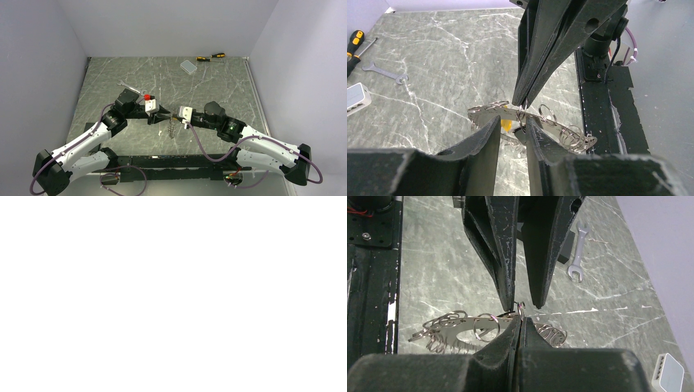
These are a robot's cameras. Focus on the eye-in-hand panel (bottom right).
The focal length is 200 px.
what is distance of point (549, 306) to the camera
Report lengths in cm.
about 45.1 centimeters
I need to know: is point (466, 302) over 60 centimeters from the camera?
nope
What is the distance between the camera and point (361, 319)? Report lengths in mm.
about 313 millimeters
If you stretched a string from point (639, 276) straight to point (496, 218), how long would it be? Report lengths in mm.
about 647 millimeters
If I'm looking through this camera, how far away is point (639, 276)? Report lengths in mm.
about 623 millimeters
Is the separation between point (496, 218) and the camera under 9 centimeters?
nope
